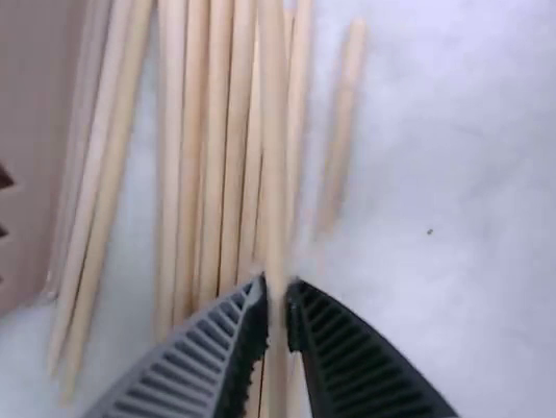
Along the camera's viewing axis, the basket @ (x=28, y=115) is 5 in out.
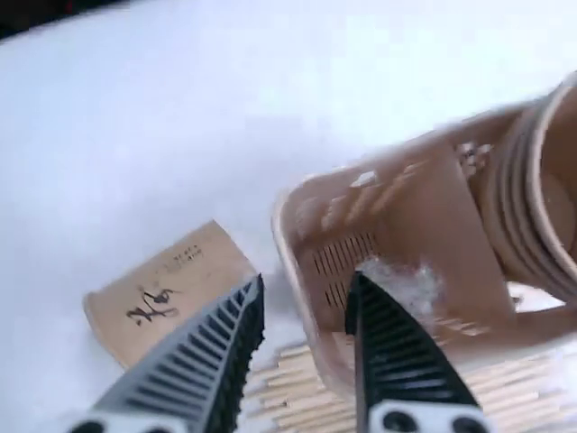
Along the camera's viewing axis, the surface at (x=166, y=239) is 12 in out.
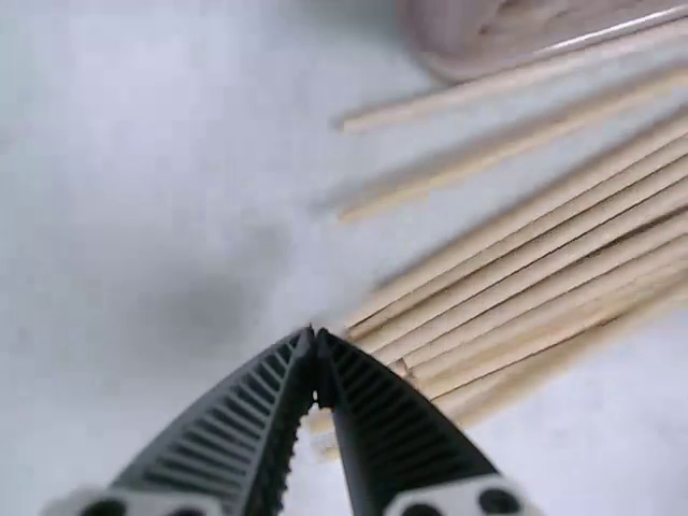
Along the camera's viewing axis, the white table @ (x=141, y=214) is 6 in out.
